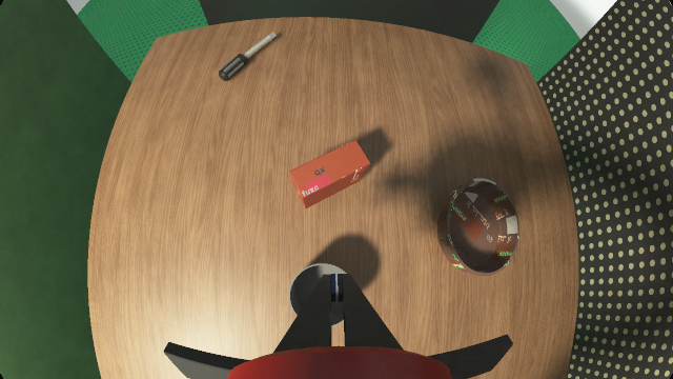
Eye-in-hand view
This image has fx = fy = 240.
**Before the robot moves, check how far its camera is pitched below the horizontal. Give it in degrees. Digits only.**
74

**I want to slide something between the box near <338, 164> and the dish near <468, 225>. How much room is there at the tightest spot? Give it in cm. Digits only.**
9

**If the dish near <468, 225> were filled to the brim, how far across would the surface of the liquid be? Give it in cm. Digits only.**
10

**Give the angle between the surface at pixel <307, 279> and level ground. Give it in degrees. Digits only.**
0

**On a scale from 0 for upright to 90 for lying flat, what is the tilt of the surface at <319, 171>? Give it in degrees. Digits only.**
90

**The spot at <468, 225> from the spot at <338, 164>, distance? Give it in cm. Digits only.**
16

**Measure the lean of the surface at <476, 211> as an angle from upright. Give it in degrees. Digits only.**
90

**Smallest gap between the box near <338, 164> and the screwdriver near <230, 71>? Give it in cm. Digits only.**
17

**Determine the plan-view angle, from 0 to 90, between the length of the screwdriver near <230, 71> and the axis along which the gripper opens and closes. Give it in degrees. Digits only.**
54

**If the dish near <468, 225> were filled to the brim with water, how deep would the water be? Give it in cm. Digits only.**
3

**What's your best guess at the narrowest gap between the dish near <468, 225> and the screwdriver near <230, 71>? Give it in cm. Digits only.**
30

